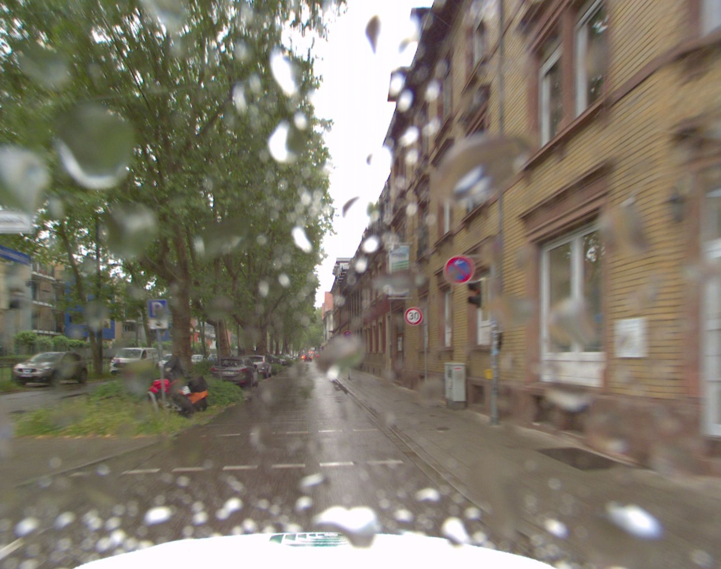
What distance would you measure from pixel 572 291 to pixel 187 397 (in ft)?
28.4

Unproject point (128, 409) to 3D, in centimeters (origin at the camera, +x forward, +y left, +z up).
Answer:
(1053, 577, -303)

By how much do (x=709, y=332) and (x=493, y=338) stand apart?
4.87m

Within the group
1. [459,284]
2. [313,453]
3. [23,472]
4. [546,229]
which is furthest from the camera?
[459,284]

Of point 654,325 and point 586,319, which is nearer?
point 654,325

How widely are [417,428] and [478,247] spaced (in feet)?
15.1

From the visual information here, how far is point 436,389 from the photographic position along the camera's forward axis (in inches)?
592

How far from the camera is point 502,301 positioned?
10.3 meters

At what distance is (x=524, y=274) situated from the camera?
31.0 ft

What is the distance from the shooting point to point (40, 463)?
5436 mm

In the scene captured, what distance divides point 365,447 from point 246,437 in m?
2.57

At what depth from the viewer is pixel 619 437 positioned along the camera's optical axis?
6292 mm

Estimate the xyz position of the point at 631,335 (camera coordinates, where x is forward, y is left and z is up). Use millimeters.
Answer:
(6469, -3443, -701)

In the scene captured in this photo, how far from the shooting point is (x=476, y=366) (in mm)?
11908

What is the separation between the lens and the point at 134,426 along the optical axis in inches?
356

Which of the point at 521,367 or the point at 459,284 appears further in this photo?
the point at 459,284

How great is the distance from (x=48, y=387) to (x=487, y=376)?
29.7 ft

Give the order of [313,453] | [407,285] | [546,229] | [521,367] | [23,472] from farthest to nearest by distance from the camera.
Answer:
[407,285], [521,367], [546,229], [313,453], [23,472]

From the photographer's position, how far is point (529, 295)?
928 centimetres

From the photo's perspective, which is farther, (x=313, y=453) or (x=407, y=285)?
(x=407, y=285)

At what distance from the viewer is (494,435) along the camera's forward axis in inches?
326

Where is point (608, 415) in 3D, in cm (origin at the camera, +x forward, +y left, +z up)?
(654, -329, -178)

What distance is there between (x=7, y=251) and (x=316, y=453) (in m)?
6.38
